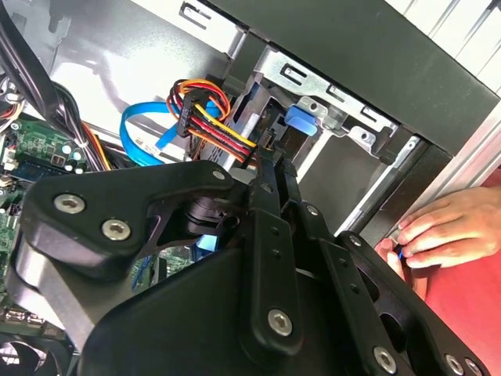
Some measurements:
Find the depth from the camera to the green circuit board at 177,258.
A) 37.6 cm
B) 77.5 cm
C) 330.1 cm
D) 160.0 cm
A)
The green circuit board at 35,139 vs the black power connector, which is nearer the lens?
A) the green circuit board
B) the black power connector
B)
